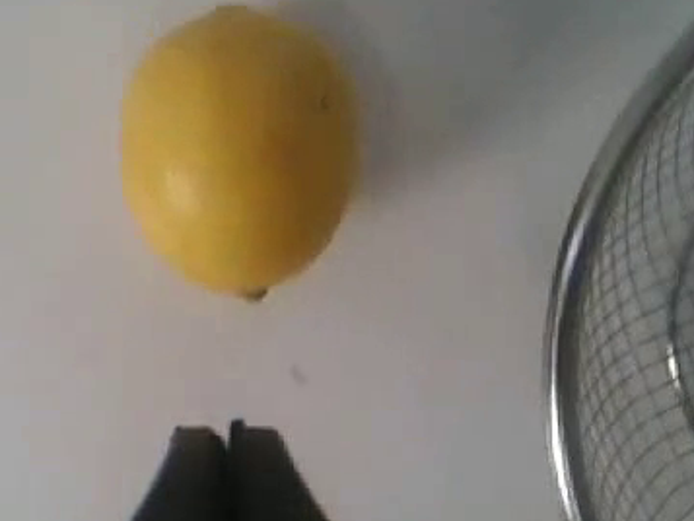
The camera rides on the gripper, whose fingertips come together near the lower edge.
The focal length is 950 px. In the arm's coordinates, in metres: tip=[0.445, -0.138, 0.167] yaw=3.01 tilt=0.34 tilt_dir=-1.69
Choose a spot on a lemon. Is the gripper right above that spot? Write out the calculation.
Lemon: at (240, 150)
Where the gripper would land: (220, 348)
Error right in the picture ~ 0.003 m
Error up in the picture ~ 0.051 m
Picture right, in the arm's axes = (cos(yaw), sin(yaw)) = (cos(3.01), sin(3.01)) = (-0.991, 0.131)
Picture up, in the arm's axes = (-sin(yaw), cos(yaw)) = (-0.131, -0.991)
Move = error right * picture right + error up * picture up = 0.003 * (-0.991, 0.131) + 0.051 * (-0.131, -0.991) = (-0.010, -0.050) m
Target = tip + move = (0.445, -0.138) + (-0.010, -0.050) = (0.435, -0.188) m
Length of the move = sqrt((-0.010)**2 + (-0.050)**2) = 0.051 m
Lined up (within 0.02 m)? 0.051 >= 0.02, so no
